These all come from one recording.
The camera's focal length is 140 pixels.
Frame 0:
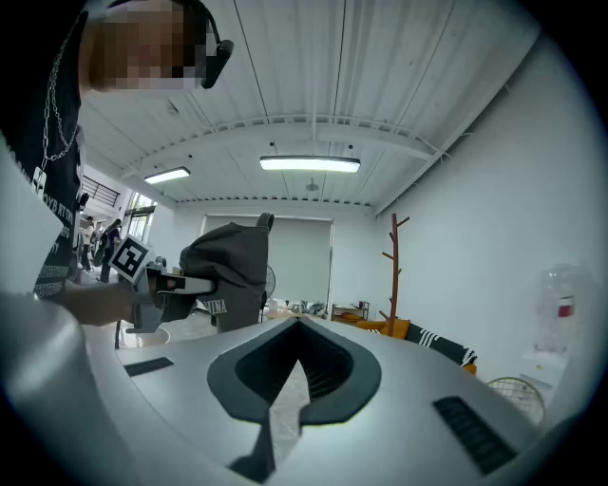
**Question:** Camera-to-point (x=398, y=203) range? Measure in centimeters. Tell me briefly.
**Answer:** Approximately 235 cm.

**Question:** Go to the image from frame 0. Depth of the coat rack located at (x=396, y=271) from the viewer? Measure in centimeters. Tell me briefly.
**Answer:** Estimated at 81 cm.

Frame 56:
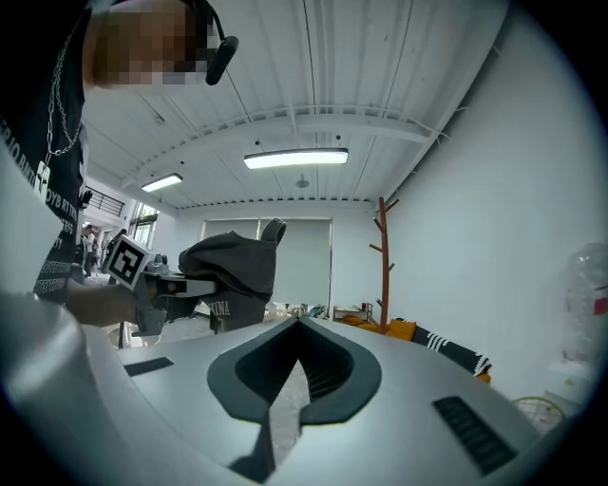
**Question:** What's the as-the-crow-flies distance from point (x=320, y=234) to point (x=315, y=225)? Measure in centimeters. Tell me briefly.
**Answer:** Roughly 25 cm in a straight line.

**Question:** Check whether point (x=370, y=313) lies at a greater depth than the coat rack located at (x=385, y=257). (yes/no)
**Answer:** Yes

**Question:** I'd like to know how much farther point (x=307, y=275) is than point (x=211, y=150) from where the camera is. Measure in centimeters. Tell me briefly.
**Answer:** My estimate is 136 cm.

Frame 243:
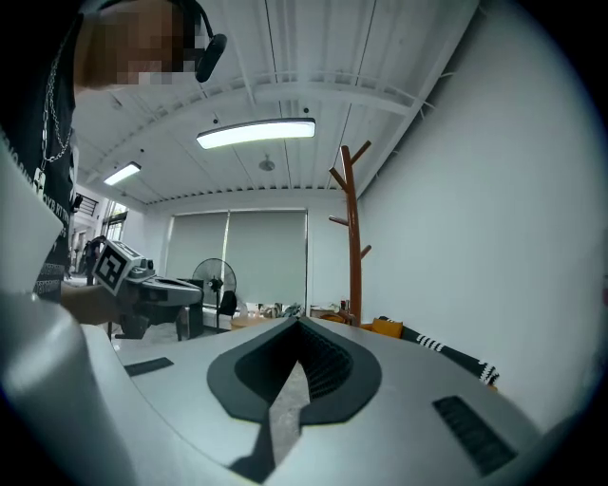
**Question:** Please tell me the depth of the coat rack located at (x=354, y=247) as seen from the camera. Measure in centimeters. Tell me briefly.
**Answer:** Roughly 40 cm from the viewpoint.

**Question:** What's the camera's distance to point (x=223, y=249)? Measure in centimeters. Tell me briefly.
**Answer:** Somewhere near 277 cm.

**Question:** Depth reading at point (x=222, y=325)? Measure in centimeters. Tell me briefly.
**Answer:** It's roughly 237 cm from the lens.

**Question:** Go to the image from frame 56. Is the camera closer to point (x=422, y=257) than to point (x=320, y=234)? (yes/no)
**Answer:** Yes

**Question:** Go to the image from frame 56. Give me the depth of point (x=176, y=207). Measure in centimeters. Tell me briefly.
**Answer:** Somewhere near 342 cm.

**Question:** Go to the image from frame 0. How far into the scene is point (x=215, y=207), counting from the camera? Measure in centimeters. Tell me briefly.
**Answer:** I'd say 335 cm.

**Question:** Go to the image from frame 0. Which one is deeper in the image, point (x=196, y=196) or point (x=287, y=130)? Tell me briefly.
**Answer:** Point (x=196, y=196) is the farther one.

